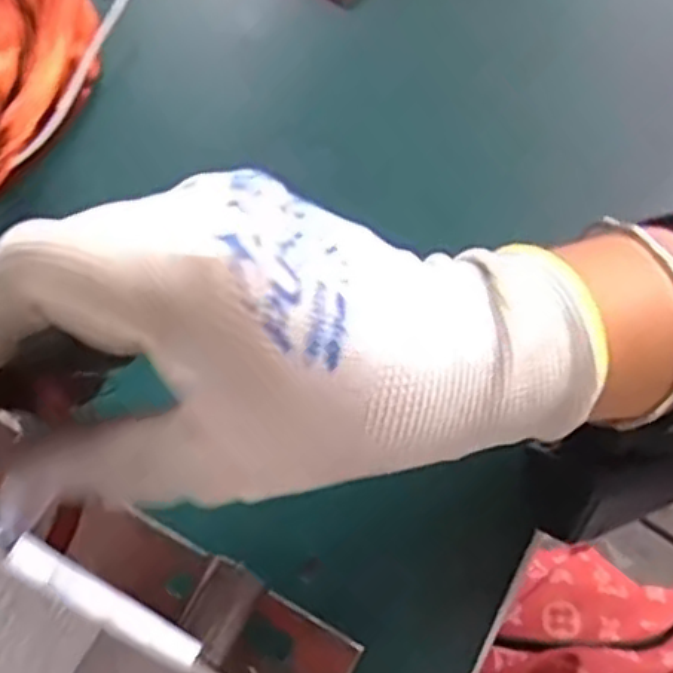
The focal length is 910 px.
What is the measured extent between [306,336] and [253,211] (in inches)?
1.18

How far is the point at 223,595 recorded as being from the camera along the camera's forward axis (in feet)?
0.891

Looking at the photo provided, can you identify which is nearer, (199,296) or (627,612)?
(199,296)

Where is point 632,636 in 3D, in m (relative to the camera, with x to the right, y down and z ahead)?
(0.148, 0.152, 0.458)

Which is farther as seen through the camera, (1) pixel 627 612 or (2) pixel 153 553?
(1) pixel 627 612

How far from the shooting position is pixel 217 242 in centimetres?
19.1

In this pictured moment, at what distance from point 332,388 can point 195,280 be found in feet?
0.133

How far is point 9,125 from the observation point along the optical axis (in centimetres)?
37.7

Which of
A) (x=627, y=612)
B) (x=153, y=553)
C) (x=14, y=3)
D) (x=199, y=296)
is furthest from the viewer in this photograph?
(x=627, y=612)

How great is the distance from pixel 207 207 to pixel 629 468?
0.177m

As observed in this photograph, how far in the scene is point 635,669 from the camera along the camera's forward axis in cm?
42.2

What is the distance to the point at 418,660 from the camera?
12.29 inches

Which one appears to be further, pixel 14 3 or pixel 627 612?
pixel 627 612

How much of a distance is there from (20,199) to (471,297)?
0.223m

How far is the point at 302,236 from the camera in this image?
206 mm

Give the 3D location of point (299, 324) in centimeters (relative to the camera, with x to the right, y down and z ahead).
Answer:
(-0.8, -0.2, 19.7)

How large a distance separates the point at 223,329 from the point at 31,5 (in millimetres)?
273

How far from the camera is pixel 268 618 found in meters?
0.286

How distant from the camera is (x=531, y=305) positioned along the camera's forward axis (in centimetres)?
23.5

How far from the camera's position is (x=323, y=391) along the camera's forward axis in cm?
20.3

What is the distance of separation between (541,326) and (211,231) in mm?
89

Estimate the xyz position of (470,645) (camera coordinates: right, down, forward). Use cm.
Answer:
(4.7, 10.9, 31.5)

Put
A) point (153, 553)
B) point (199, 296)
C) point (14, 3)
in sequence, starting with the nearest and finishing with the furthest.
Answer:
point (199, 296)
point (153, 553)
point (14, 3)
